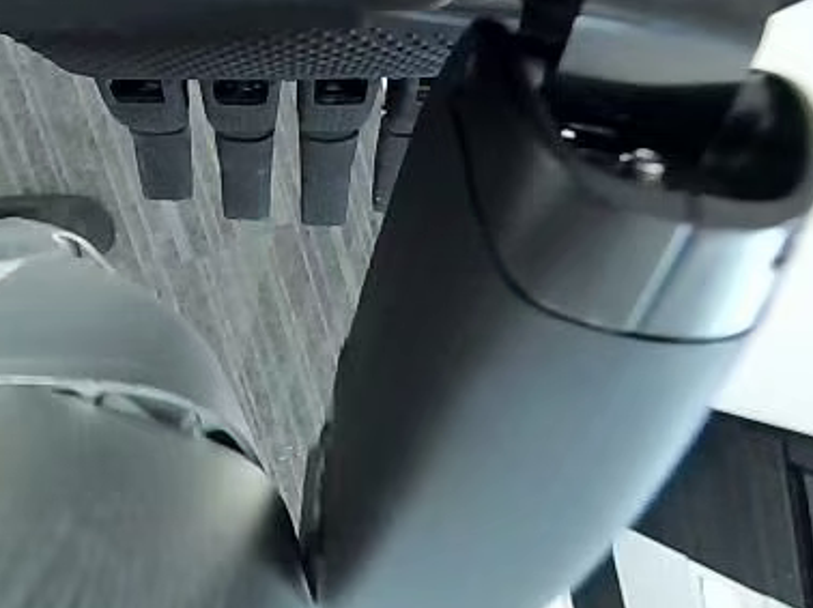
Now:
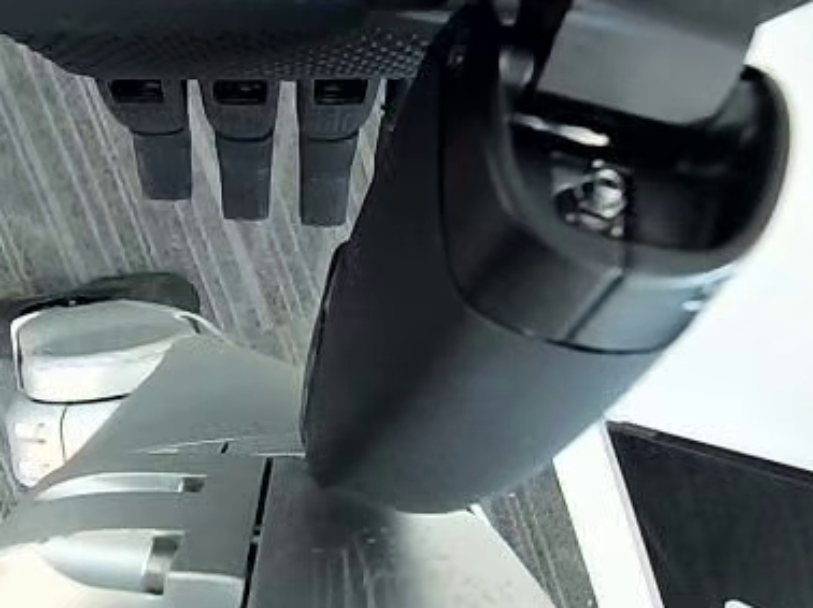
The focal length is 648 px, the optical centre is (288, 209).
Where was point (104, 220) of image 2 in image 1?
[10, 133]
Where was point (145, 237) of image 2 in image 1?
[55, 155]
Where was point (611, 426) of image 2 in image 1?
hidden
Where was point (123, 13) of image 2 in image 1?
on the gripper
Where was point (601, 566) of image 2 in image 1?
hidden
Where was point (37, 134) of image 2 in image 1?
out of view
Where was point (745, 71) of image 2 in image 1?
on the gripper
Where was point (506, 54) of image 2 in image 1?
on the gripper
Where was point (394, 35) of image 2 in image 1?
on the gripper
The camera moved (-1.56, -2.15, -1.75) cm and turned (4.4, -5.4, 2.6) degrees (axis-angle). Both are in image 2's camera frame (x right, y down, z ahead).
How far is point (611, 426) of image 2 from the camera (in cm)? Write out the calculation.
Same point in image 1: hidden, so can't triangulate
Depth ~ 65.4 cm
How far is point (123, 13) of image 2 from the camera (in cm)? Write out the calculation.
Same point in image 1: it moves with the camera, so can't triangulate
Depth ~ 6.8 cm
